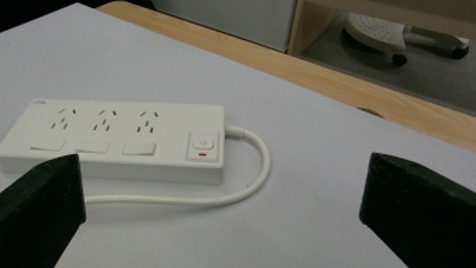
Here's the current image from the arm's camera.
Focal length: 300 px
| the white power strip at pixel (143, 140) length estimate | 0.21 metres |
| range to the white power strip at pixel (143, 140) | 0.28 metres |
